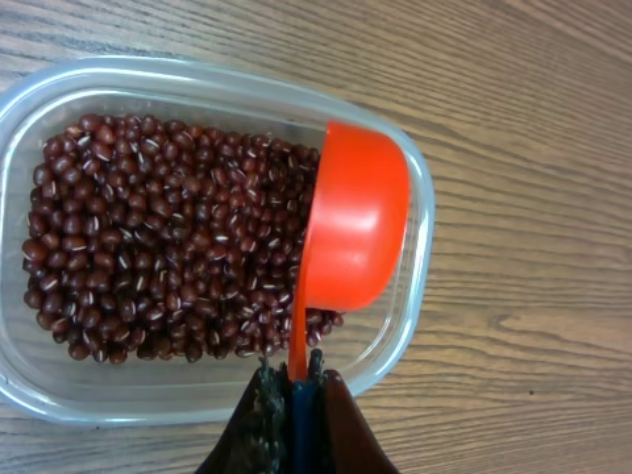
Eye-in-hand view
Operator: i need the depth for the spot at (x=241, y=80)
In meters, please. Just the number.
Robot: 0.138
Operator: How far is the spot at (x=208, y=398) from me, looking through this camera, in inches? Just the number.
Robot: 6.0
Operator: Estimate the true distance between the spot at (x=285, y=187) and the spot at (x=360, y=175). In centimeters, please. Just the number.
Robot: 7.1
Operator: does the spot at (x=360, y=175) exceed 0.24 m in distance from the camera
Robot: No
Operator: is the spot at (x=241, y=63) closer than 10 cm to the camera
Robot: No
